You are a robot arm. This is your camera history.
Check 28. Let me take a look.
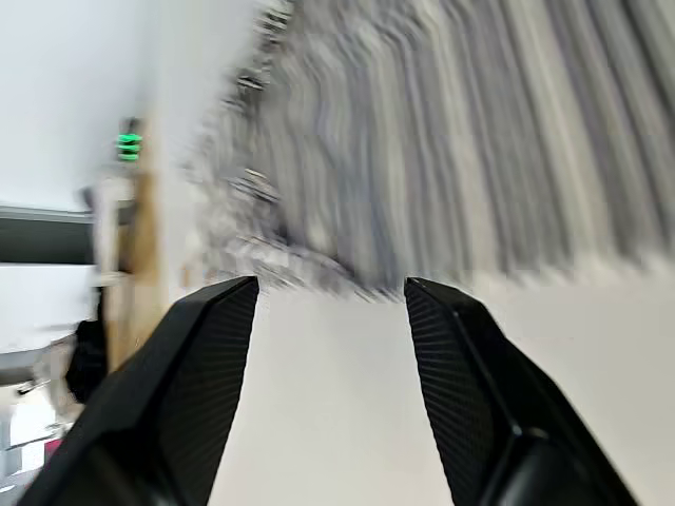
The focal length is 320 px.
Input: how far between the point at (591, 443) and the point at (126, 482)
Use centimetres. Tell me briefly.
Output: The distance is about 7.5 centimetres.
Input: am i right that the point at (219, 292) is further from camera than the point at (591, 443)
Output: yes
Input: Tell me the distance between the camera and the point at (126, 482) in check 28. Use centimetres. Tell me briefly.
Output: I'd estimate 5.0 centimetres.
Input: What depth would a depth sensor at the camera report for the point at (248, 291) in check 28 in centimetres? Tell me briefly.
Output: About 9.5 centimetres from the camera.
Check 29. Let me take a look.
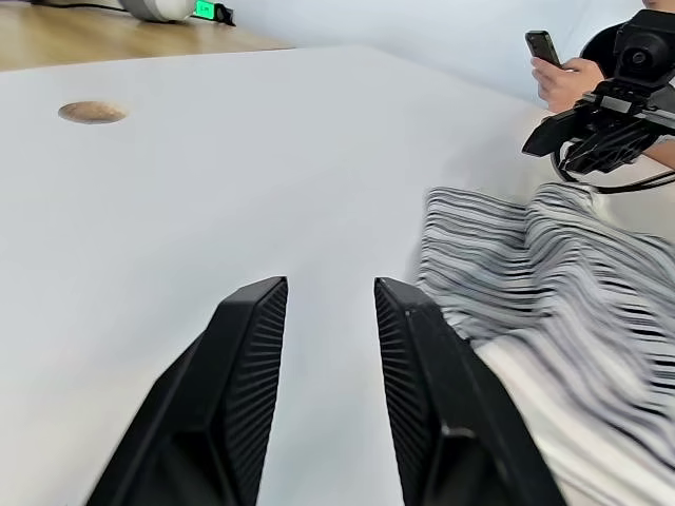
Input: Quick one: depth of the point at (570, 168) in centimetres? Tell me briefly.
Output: Somewhere near 23.6 centimetres.
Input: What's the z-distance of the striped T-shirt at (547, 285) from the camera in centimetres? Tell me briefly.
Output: 20.3 centimetres, roughly.
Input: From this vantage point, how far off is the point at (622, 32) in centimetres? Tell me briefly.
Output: About 21.6 centimetres.
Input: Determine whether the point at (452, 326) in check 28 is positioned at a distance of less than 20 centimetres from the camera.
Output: yes
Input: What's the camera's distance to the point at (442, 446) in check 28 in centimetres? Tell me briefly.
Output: Around 7.3 centimetres.
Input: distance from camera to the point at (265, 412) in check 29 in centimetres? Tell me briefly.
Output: I'd estimate 7.0 centimetres.
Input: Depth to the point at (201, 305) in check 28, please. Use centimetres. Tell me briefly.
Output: Close to 6.9 centimetres.
